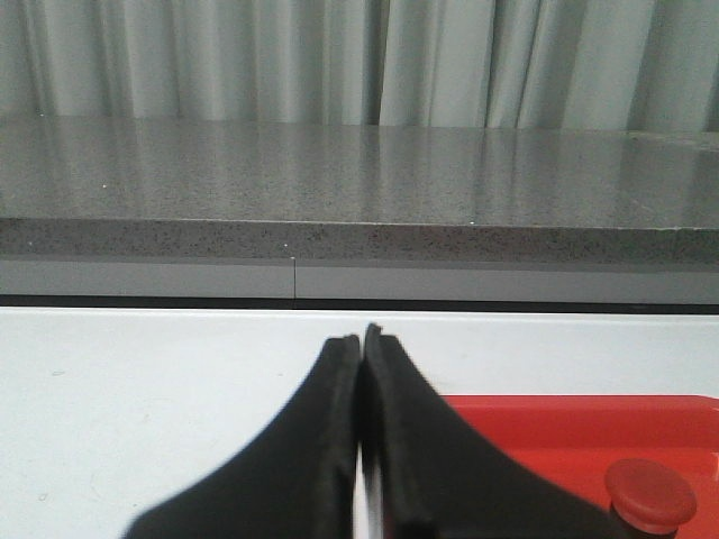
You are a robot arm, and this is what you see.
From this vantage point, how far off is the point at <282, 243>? 543 millimeters from the camera.
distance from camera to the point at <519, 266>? It's roughly 566 millimeters from the lens.
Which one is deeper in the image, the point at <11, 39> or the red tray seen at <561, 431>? The point at <11, 39> is the more distant one.
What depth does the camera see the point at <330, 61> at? 1114 millimeters.
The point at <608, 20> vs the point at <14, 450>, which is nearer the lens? The point at <14, 450>.
